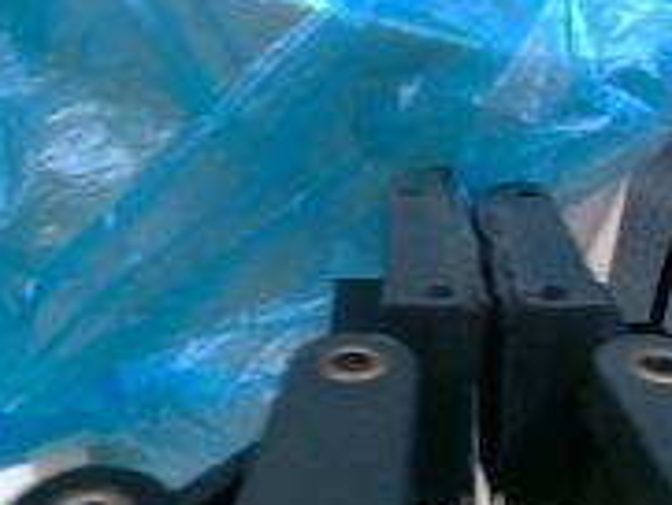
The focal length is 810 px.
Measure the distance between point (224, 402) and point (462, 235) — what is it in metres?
0.068

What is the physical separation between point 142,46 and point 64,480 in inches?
2.15

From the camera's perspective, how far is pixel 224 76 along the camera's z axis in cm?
9.9

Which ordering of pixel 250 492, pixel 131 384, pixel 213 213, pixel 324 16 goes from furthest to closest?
pixel 131 384 > pixel 213 213 > pixel 324 16 > pixel 250 492

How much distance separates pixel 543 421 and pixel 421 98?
0.145 ft

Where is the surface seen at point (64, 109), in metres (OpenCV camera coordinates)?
(-0.035, -0.019, 0.105)

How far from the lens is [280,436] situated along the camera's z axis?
0.064m

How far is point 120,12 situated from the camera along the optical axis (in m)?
0.097

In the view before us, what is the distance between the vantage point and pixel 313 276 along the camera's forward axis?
130mm

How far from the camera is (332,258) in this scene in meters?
0.127

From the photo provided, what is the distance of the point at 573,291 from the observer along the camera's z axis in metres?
0.078

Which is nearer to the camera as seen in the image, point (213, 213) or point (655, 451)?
point (655, 451)

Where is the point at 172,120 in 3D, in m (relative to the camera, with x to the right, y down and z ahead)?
(-0.021, -0.017, 0.105)

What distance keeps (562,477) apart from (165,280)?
0.068m

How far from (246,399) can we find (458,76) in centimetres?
7.0

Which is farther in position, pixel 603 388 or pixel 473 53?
pixel 473 53

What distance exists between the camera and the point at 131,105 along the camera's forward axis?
10.4 centimetres

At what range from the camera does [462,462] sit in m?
0.081

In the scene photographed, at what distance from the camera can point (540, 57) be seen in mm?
99

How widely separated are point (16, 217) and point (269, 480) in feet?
0.233

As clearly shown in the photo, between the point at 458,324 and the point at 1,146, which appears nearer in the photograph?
the point at 458,324

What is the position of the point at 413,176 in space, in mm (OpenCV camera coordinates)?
(11, -10, 108)

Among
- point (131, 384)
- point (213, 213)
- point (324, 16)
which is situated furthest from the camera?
point (131, 384)
